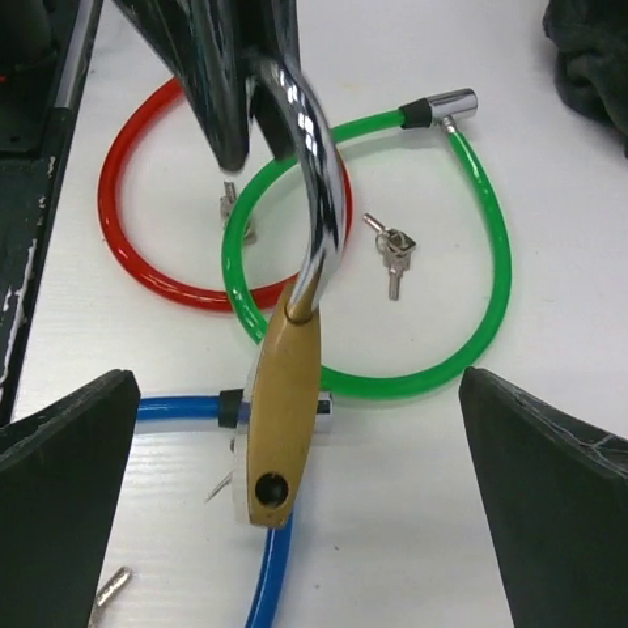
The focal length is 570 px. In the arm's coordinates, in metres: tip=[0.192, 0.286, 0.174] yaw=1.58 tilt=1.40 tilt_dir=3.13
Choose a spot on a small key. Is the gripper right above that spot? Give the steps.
Small key: at (394, 241)
Going straight down, the gripper lands at: (298, 379)
Error right in the image ≈ 0.083 m
Error up in the image ≈ 0.170 m
Image right, in the arm's axes = (cos(yaw), sin(yaw)) = (cos(1.58), sin(1.58)) = (-0.009, 1.000)
Image up, in the arm's axes = (-sin(yaw), cos(yaw)) = (-1.000, -0.009)
Move = error right × image right + error up × image up = 0.083 × (-0.009, 1.000) + 0.170 × (-1.000, -0.009) = (-0.171, 0.081) m
Target = tip + move = (0.192, 0.286) + (-0.171, 0.081) = (0.021, 0.367) m
Length of the move = √((-0.171)² + 0.081²) = 0.189 m
Lined up (within 0.02 m)? 0.189 ≥ 0.02, so no
